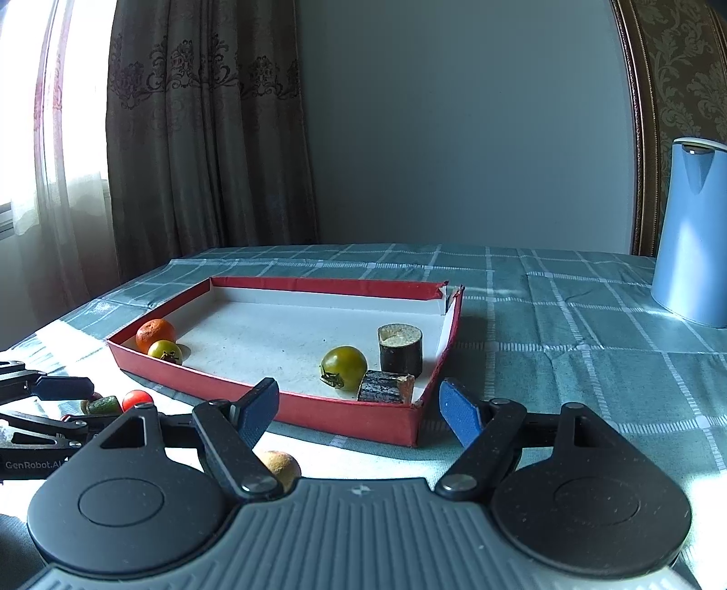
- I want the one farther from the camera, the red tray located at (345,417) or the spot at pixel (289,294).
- Looks like the spot at pixel (289,294).
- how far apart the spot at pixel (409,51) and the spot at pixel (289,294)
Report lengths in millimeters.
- I'd say 1095 millimeters.
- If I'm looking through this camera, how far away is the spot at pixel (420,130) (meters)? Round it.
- Its depth is about 1.08 meters.
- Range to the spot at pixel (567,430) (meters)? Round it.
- Roughly 0.07 meters.
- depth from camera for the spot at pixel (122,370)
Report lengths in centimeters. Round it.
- I'd estimate 29 centimeters.
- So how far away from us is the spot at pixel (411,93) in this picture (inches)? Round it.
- I'd say 41 inches.
